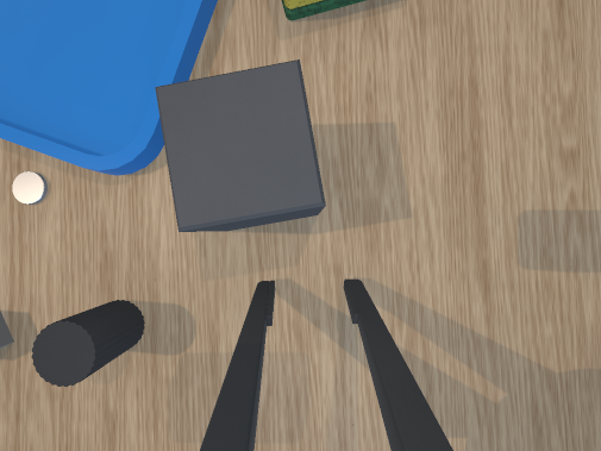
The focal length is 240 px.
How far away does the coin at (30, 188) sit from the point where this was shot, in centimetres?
The depth is 13.1 centimetres.
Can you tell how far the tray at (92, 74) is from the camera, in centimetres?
13.1 centimetres, roughly.
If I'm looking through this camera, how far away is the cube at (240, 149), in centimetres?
Somewhere near 7.9 centimetres.
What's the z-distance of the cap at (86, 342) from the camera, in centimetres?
I'd say 9.9 centimetres.
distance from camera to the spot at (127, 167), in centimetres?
I'd estimate 12.5 centimetres.
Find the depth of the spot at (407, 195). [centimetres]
Its depth is about 12.9 centimetres.
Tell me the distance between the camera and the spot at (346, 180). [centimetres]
Around 13.0 centimetres.
